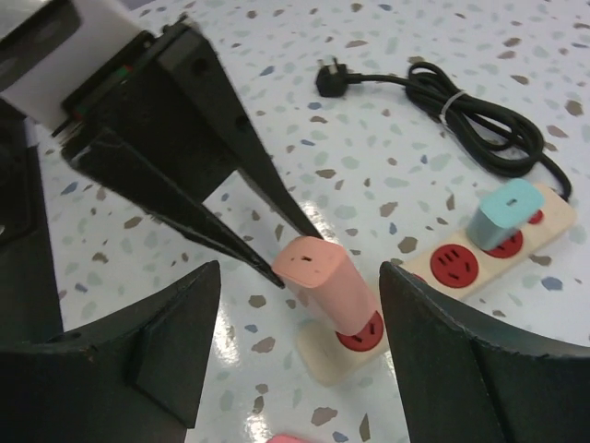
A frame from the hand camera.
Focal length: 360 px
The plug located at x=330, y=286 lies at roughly 16.8 cm from the camera.
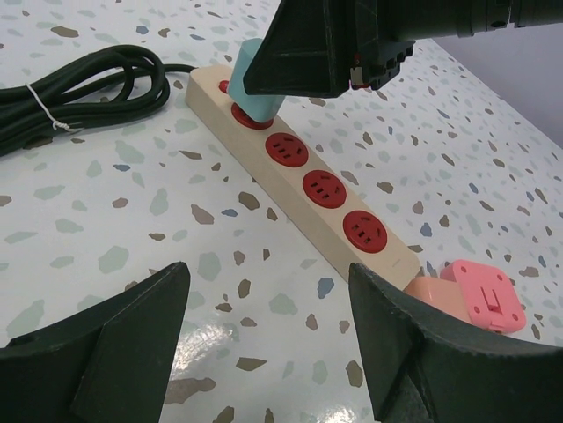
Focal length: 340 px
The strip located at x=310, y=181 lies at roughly 26.6 cm from the camera.
